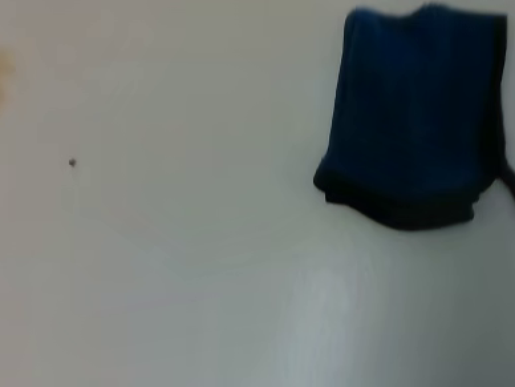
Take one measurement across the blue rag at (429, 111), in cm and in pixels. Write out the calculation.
True span ≈ 13.1 cm
Opposite edges: (427, 5), (432, 227)
Span in the image = √((432 − 427)² + (227 − 5)²) = 222 px
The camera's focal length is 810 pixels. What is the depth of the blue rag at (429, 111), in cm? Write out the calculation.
Distance = focal length × true span ÷ span in the image = 810 × 13.1 ÷ 222 = 47.8 cm
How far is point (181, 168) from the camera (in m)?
0.47
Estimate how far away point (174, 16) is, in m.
0.48
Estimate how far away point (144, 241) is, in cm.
46.4
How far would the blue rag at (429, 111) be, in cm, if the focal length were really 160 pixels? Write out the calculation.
Distance = focal length × true span ÷ span in the image = 160 × 13.1 ÷ 222 = 9.4 cm
